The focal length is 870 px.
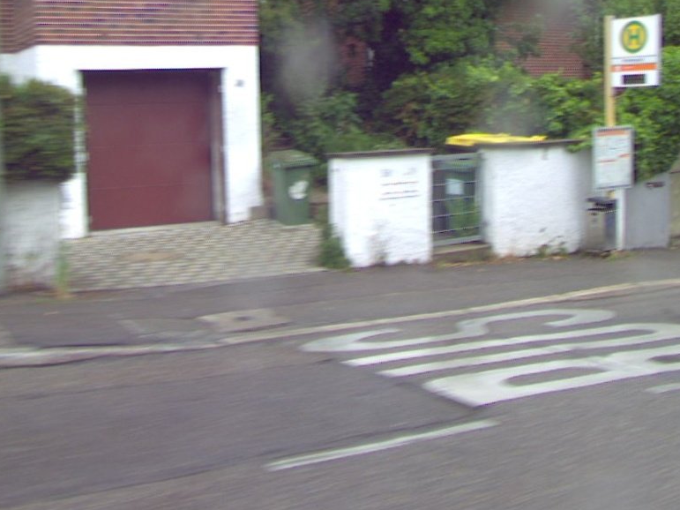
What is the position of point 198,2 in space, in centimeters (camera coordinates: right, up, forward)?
(-218, 372, 1293)

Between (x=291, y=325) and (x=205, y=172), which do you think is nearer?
(x=291, y=325)

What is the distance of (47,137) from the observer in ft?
26.9

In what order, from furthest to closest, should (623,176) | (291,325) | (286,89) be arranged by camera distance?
(286,89) → (623,176) → (291,325)

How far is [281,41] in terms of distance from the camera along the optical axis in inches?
617

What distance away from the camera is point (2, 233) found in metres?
8.32

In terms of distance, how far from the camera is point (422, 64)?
1772 cm

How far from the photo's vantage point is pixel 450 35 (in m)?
17.0

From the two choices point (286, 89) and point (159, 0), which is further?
point (286, 89)

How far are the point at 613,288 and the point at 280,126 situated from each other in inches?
324

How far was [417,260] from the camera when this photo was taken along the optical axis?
11484mm

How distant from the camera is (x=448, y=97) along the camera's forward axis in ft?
51.1

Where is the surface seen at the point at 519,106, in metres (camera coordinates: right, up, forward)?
(2.87, 2.33, 14.38)

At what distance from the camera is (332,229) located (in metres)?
10.8

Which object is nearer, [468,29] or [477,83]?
[477,83]

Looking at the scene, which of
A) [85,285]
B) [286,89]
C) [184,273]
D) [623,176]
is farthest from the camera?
[286,89]

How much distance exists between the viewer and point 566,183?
13.1m

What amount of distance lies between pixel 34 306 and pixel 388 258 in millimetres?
4587

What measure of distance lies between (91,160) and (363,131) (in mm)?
6907

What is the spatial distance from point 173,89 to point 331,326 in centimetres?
639

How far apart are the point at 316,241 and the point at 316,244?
2.89ft

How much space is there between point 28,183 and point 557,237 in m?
7.91

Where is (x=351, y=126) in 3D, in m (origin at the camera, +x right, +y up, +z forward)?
(0.23, 2.62, 18.41)
